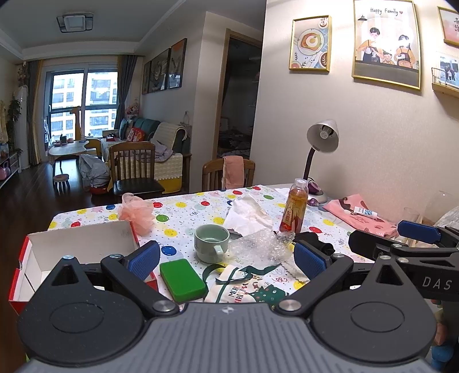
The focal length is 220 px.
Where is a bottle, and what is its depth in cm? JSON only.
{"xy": [295, 210], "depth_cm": 62.9}
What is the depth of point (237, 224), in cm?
63.6
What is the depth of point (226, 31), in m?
1.999
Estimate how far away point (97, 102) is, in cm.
389.7
